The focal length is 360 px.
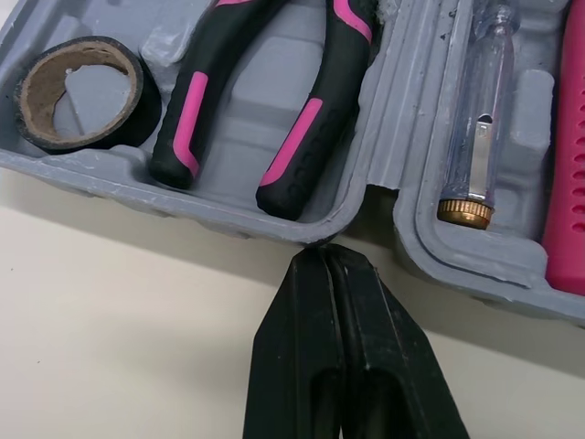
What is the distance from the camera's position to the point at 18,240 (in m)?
0.110

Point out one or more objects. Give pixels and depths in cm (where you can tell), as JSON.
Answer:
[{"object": "pink-handled pliers", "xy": [303, 137], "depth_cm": 8.9}, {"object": "clear screwdriver", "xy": [475, 118]}, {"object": "black tape roll", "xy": [79, 91], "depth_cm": 11.1}]

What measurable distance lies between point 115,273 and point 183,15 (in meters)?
0.081

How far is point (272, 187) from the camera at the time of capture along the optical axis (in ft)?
0.284

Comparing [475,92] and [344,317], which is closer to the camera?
[344,317]

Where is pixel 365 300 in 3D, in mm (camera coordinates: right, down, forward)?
(15, 15, 72)

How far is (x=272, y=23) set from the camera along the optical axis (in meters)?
0.117

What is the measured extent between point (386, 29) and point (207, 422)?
0.380 feet

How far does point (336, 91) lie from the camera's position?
0.306 feet

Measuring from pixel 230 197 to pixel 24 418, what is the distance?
3.19 inches

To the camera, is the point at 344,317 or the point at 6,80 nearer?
the point at 344,317

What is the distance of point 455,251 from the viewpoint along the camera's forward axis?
7.7 centimetres

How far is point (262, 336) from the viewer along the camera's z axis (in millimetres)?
65

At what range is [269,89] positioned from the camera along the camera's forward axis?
0.357 feet

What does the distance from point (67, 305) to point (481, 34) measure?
0.142 m

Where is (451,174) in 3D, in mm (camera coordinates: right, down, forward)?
(39, -12, 88)

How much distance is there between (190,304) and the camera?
0.329ft
